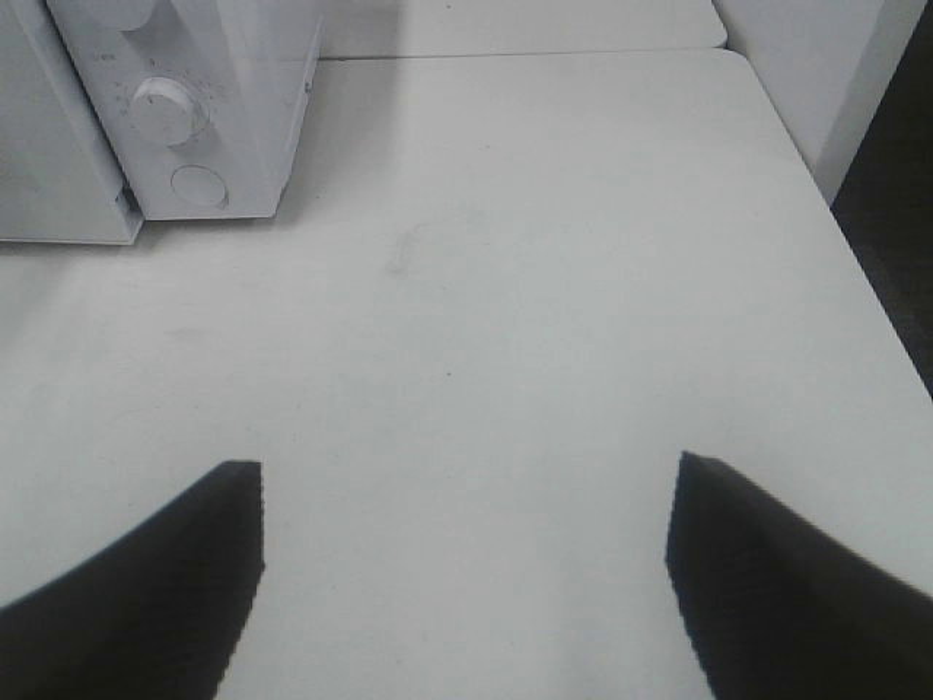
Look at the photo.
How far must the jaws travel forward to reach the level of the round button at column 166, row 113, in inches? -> Around 14.0 inches
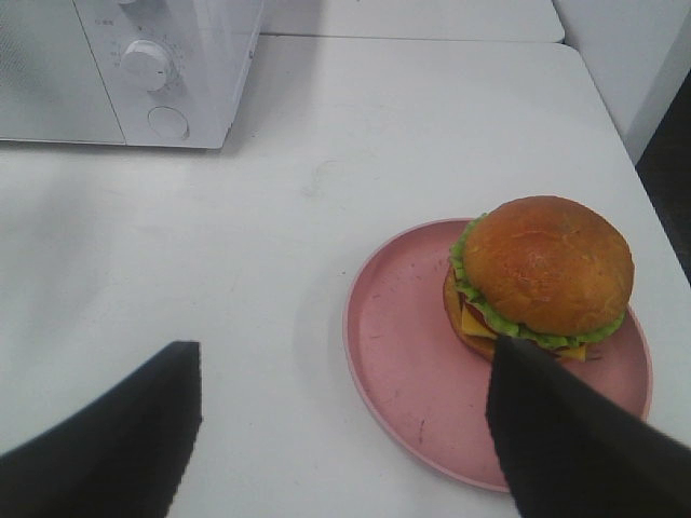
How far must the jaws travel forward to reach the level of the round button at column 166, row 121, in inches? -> Around 16.0 inches
